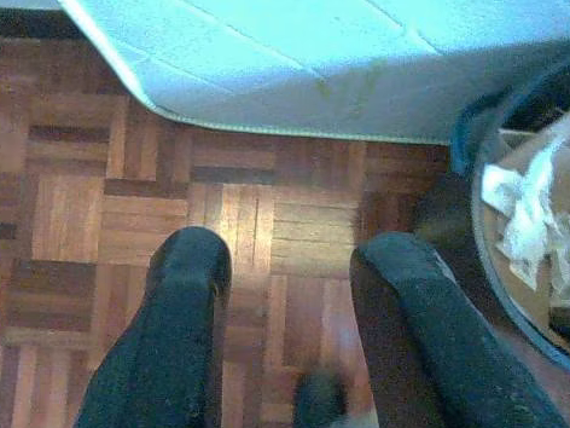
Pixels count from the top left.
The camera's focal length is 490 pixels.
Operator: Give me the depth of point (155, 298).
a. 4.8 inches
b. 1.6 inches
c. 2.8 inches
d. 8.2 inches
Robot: c.
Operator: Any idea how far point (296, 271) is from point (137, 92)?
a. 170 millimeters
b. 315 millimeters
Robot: b.
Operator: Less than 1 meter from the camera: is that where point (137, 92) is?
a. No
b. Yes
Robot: b.
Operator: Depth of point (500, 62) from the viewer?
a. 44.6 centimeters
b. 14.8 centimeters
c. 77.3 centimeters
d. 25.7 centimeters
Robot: a.
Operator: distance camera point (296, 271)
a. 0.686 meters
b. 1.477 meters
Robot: a.
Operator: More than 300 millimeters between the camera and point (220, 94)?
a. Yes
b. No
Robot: a.
